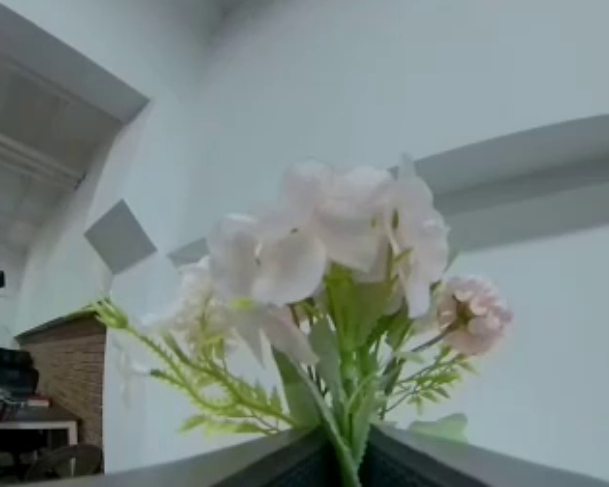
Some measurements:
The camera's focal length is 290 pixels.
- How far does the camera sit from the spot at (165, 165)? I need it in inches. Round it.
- Roughly 42 in from the viewpoint.
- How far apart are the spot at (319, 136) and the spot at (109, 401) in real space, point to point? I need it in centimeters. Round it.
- Best guess: 114 cm.
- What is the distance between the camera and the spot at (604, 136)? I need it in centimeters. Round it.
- Close to 39 cm.
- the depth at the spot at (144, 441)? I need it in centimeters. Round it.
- Its depth is about 70 cm.
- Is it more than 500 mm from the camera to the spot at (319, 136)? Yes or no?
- Yes
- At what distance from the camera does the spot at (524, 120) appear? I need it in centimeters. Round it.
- 43 cm or so.
